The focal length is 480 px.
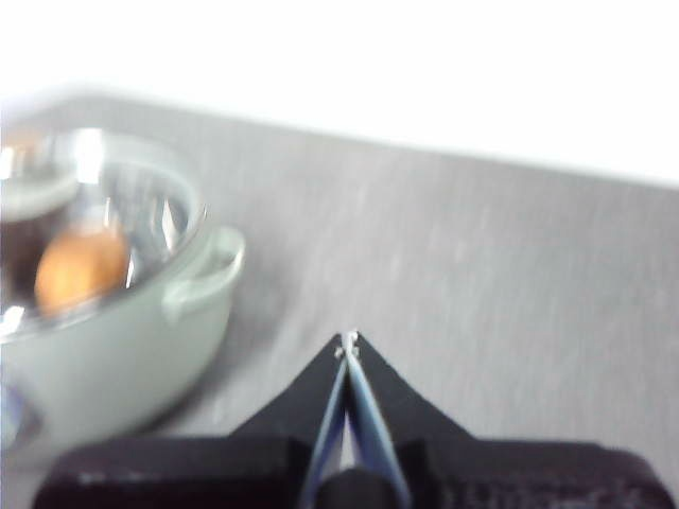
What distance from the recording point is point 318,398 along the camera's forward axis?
0.092m

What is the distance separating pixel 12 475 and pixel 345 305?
0.299 metres

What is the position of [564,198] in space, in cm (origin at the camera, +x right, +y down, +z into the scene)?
(29.3, -7.3, 64.8)

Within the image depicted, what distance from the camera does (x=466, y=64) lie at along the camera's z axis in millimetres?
697

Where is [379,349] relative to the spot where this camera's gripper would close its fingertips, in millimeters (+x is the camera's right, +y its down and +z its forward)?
(29, 63, 305)

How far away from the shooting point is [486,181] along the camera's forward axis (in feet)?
2.241

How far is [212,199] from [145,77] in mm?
448

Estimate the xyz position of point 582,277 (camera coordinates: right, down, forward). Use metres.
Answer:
(0.255, 0.026, 0.521)

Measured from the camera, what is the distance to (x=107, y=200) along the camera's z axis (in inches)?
17.16

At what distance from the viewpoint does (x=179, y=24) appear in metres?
0.835

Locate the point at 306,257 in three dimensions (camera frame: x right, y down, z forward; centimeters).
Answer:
(-4.8, 0.5, 54.5)

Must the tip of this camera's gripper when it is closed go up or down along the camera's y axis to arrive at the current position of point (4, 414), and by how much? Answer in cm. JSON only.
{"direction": "down", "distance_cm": 7.3}

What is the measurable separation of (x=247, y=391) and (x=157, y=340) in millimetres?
100

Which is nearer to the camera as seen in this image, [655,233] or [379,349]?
[379,349]

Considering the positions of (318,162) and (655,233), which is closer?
(655,233)

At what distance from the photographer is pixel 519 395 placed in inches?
15.80

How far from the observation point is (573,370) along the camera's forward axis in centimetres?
42.1

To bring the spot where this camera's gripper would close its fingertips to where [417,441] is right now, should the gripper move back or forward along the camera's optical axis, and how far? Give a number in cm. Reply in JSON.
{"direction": "back", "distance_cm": 6.6}

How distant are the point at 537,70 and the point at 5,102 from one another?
912 millimetres

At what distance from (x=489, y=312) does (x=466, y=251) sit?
9.8 cm

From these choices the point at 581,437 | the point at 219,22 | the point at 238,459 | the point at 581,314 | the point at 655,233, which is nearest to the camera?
the point at 238,459

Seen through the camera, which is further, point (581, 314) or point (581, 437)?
point (581, 314)

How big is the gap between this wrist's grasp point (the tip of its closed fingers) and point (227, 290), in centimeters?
22.1

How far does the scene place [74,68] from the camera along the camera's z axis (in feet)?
3.198

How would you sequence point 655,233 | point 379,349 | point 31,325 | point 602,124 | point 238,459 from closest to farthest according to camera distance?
point 238,459
point 31,325
point 379,349
point 655,233
point 602,124

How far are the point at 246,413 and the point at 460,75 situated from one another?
1.859ft

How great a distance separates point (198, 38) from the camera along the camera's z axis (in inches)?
32.98
